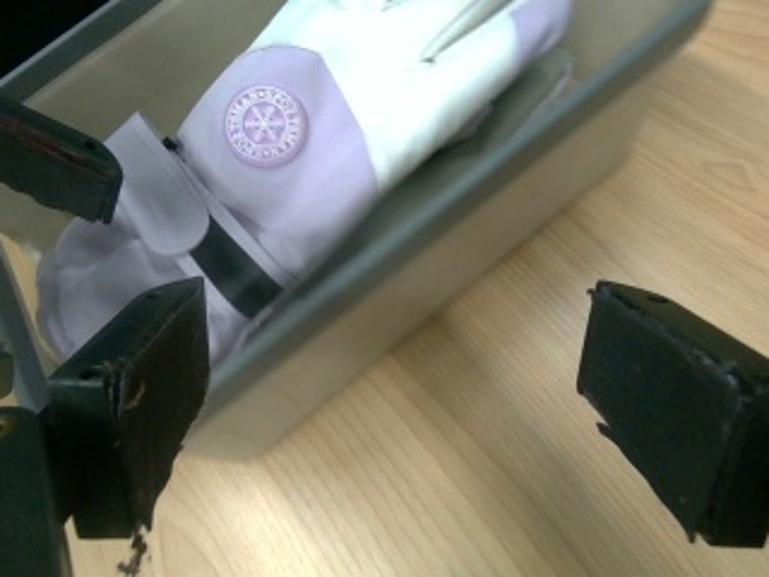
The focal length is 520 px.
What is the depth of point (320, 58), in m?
0.190
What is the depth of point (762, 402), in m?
0.063
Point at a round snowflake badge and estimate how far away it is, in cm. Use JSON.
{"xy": [263, 123], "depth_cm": 18.9}
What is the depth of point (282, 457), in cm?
21.6
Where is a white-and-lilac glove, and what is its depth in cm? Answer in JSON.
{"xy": [323, 114], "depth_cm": 19.0}
